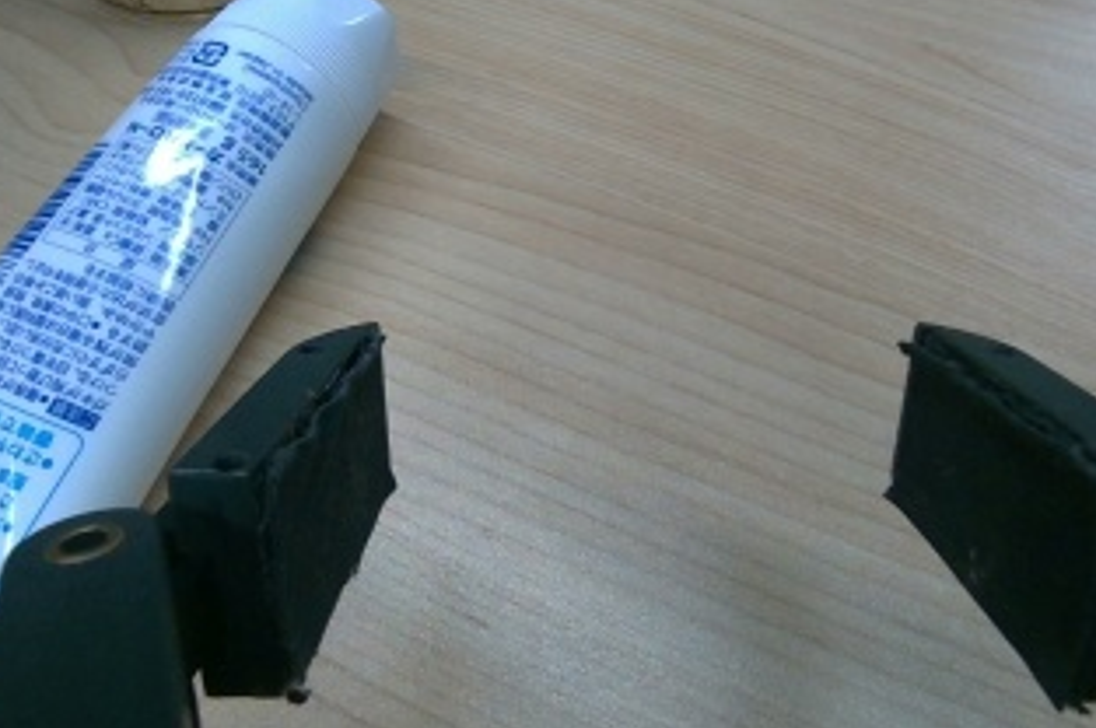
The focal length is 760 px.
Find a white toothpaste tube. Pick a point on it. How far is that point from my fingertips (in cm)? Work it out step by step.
Where the fingertips would meet: at (636, 365), depth ≈ 11.2 cm
White toothpaste tube: at (12, 435), depth ≈ 11.7 cm
Forward = object depth − fingertip depth = 11.7 − 11.2 = 0.5 cm
Right of the fingertips ≈ -9.6 cm
Down from the fingertips ≈ 1.1 cm
Straight-line distance = √(forward² + right² + down²) = √(0.5² + (-9.6)² + 1.1²) = 9.7 cm
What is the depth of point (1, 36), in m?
0.209
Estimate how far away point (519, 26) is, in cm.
21.6
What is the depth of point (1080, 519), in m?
0.067
